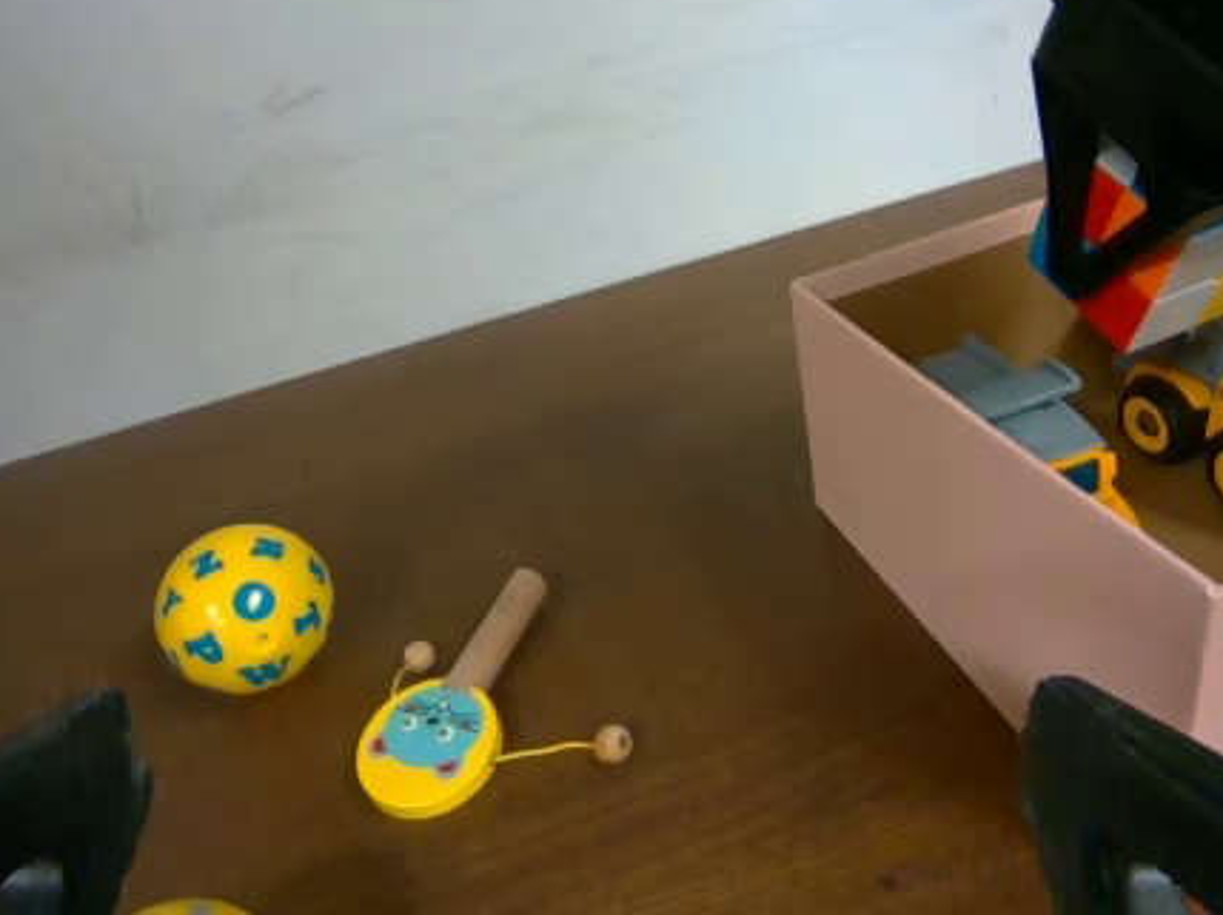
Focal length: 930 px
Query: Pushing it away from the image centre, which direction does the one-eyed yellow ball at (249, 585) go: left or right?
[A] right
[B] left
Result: B
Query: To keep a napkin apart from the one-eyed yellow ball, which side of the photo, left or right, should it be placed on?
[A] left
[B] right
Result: B
